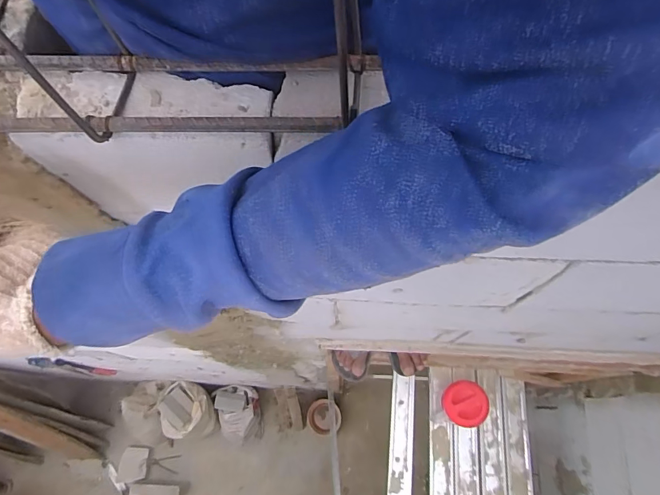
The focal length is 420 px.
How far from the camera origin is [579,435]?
4.742ft

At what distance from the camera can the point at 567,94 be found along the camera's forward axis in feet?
0.414

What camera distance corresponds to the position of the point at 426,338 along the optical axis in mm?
912

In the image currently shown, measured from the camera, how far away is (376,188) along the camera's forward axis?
6.54 inches

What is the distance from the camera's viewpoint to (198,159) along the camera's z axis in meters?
0.297

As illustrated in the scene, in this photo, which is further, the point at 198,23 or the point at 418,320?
the point at 418,320

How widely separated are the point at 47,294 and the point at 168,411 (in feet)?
8.428

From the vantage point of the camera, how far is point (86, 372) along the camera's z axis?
1940mm

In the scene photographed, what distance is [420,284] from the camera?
54.6cm

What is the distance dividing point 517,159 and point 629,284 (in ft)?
1.670

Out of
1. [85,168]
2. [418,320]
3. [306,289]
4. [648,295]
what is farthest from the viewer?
[418,320]

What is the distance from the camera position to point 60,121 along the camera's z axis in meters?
0.260

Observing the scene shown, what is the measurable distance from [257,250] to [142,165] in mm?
167

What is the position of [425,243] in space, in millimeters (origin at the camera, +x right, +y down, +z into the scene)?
(39, -2, 172)

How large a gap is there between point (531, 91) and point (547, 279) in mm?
437

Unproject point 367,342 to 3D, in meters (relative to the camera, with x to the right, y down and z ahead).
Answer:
(0.090, 0.229, 1.010)

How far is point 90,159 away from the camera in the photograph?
0.981 ft

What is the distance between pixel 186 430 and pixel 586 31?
2.769m

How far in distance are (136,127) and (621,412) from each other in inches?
60.26

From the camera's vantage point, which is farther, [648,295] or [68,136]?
[648,295]

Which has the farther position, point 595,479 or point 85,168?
point 595,479

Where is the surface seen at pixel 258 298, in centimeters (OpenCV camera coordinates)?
(-3.4, 2.4, 19.9)

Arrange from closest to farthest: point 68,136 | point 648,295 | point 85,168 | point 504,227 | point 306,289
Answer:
point 504,227
point 306,289
point 68,136
point 85,168
point 648,295
